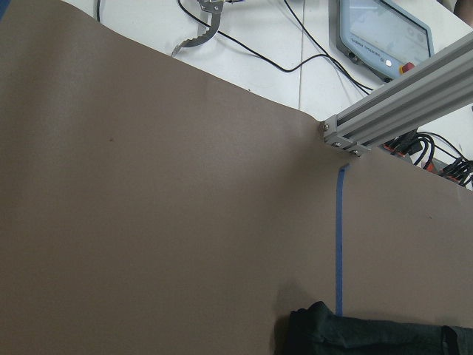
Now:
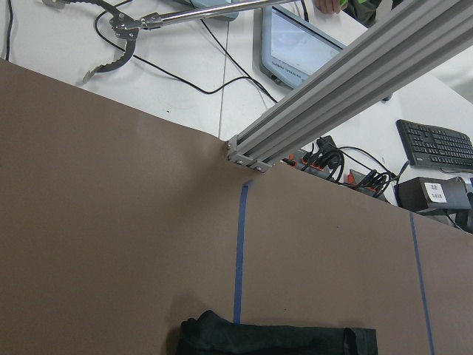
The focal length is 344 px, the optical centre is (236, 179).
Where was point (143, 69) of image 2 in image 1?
[224, 45]
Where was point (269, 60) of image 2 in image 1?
[348, 37]
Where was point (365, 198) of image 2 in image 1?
[456, 187]
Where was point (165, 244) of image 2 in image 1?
[268, 228]
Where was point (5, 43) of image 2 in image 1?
[96, 12]
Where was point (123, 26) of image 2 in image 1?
[207, 0]
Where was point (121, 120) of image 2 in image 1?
[222, 96]
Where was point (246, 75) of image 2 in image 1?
[324, 53]
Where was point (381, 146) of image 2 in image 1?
[458, 132]
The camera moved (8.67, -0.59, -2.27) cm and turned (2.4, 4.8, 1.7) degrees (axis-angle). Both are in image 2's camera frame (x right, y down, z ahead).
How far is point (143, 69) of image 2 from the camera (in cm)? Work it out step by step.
Match in image 1: (224, 45)
Lens distortion: small
Without the rotation = (224, 45) rotated by (-2.4, -4.8, -1.7) degrees = (192, 61)
Disparity in x = 192 - 143 = 49 px
Pixels from centre = 192 - 236 = -44 px
Depth = (focal length × move right - pixels from centre × move ahead) / disparity = (344 × 8.67 - (-44) × (-2.27)) / 49 = (2982.48 - 99.88) / 49 = 2882.6 / 49 = 58.8 cm
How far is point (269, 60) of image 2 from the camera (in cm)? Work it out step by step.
Match in image 1: (348, 37)
Lens distortion: small
Without the rotation = (348, 37) rotated by (-2.4, -4.8, -1.7) degrees = (312, 54)
Disparity in x = 312 - 269 = 43 px
Pixels from centre = 312 - 236 = 76 px
Depth = (focal length × move right - pixels from centre × move ahead) / disparity = (344 × 8.67 - 76 × (-2.27)) / 43 = (2982.48 - (-172.52)) / 43 = 3155 / 43 = 73.4 cm
